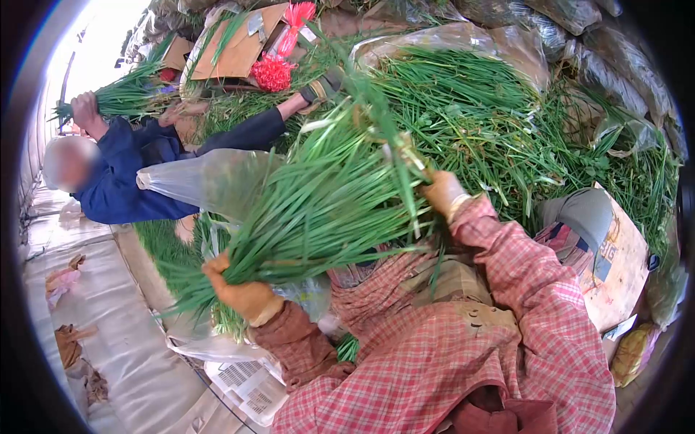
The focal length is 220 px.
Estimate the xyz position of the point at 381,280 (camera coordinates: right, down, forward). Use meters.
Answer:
(0.044, 0.104, 0.361)

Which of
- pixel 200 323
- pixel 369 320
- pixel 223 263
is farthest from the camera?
pixel 200 323

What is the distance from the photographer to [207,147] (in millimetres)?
542

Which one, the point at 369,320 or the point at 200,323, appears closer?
the point at 369,320

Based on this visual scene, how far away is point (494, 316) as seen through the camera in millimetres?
207

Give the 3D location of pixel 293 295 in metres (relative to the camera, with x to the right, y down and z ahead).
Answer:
(-0.164, 0.206, 0.549)

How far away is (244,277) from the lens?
270 mm

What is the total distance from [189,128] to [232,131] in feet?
3.365

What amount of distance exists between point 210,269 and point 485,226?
0.402 meters

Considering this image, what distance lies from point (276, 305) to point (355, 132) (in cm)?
30.2

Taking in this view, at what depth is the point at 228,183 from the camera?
442mm

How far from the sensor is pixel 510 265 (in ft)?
0.802

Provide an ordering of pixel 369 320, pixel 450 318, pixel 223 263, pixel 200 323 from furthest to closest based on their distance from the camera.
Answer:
pixel 200 323 → pixel 369 320 → pixel 223 263 → pixel 450 318

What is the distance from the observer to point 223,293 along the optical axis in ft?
0.833

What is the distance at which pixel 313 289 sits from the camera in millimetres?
617

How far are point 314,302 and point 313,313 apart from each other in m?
0.049

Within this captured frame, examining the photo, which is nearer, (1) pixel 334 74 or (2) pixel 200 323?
(2) pixel 200 323

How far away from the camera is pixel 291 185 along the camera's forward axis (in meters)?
0.309

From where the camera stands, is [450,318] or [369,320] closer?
[450,318]

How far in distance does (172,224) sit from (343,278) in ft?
5.296

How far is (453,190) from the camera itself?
0.330 metres

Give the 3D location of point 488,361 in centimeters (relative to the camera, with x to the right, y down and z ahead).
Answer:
(12.7, 13.8, 15.2)

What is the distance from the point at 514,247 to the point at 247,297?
0.370m
